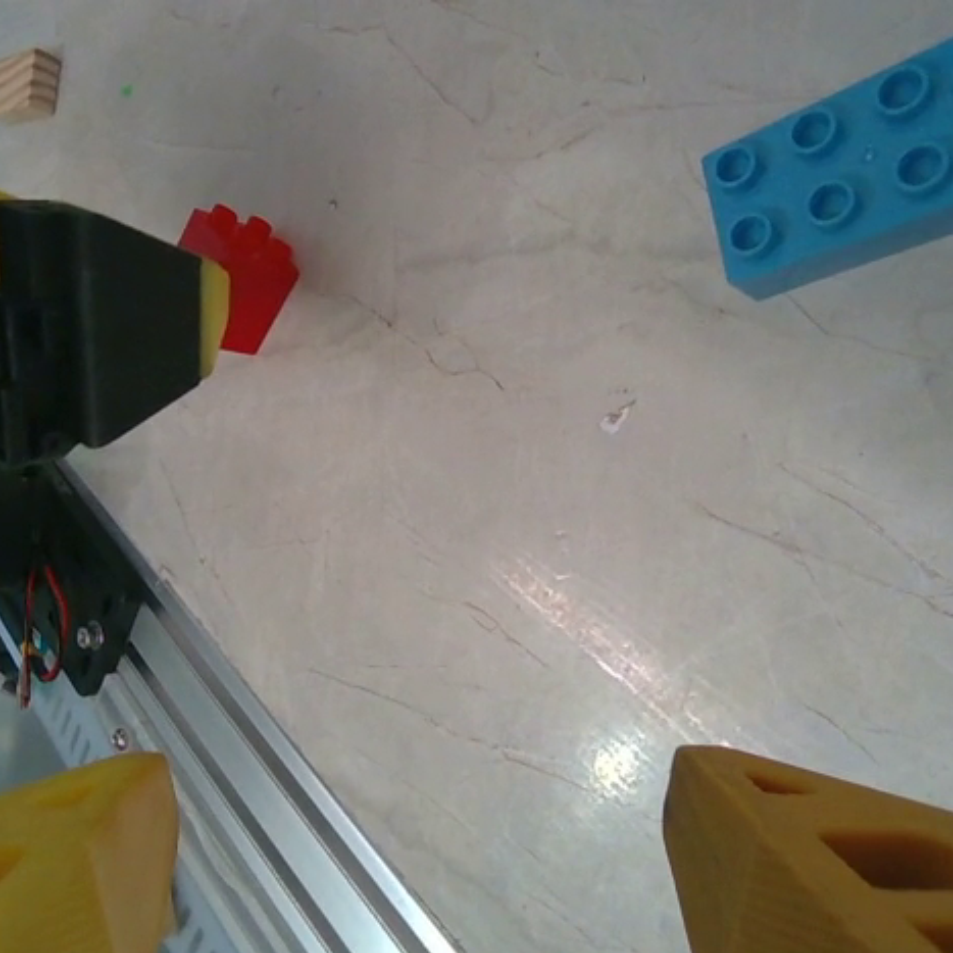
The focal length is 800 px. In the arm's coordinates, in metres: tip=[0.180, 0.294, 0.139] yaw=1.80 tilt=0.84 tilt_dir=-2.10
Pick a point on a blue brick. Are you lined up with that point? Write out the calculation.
Blue brick: at (884, 143)
Going straight down, the gripper lands at: (751, 667)
Gap right in the image ≈ 0.038 m
Gap up in the image ≈ 0.108 m
Image right, in the arm's axes = (cos(yaw), sin(yaw)) = (cos(1.80), sin(1.80)) = (-0.227, 0.974)
Image up, in the arm's axes = (-sin(yaw), cos(yaw)) = (-0.974, -0.227)
Move = gap right · image right + gap up · image up = 0.038 · (-0.227, 0.974) + 0.108 · (-0.974, -0.227) = (-0.114, 0.012) m
Target = tip + move = (0.180, 0.294) + (-0.114, 0.012) = (0.066, 0.306) m
Distance to move = √((-0.114)² + 0.012²) = 0.115 m
Lined up (within 0.02 m)? 0.115 ≥ 0.02, so no
